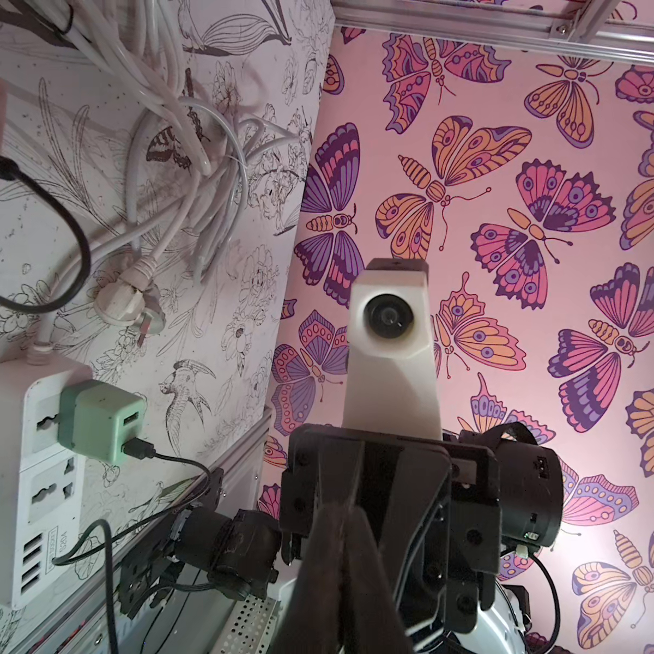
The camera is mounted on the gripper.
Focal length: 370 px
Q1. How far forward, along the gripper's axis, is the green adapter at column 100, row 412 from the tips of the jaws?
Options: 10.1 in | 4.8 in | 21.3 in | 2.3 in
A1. 4.8 in

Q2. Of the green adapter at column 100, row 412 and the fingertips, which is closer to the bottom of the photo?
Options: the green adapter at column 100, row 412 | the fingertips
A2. the fingertips

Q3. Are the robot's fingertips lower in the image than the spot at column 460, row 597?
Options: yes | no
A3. no

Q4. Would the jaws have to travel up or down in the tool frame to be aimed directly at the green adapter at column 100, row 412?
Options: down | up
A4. down

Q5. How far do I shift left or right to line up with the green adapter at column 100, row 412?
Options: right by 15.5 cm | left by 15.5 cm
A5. left by 15.5 cm

